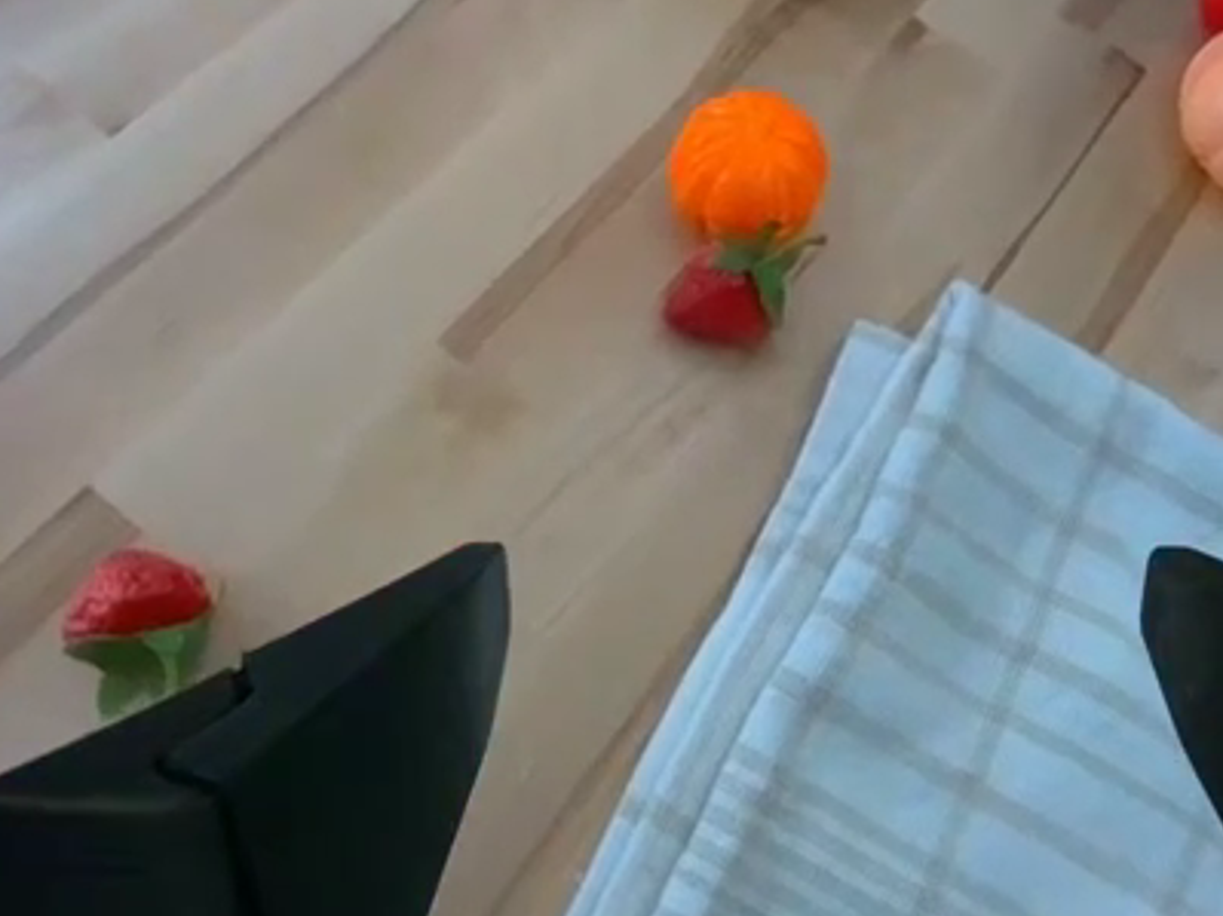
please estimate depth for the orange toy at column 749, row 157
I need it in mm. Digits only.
314
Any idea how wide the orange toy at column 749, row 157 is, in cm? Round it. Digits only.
5
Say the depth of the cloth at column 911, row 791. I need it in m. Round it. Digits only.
0.26
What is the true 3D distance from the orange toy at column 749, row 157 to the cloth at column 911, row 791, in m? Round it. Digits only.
0.19
